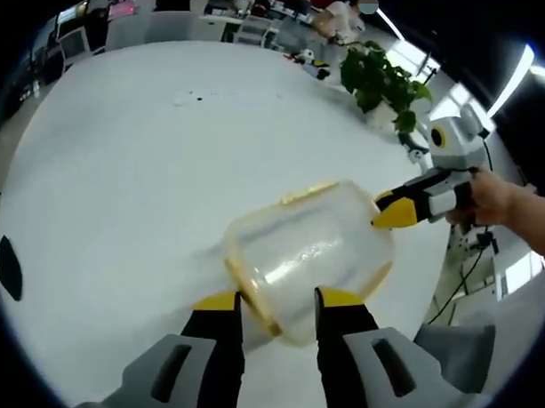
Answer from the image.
range the spot at pixel (247,74) to the spot at pixel (370,93) (cm): 39.6
nearer the camera, the spot at pixel (247,74) or the spot at pixel (242,291): spot at pixel (242,291)
the spot at pixel (398,98) range from camera (cm): 44.1
farther of the spot at pixel (406,236) and the spot at pixel (349,306): spot at pixel (406,236)
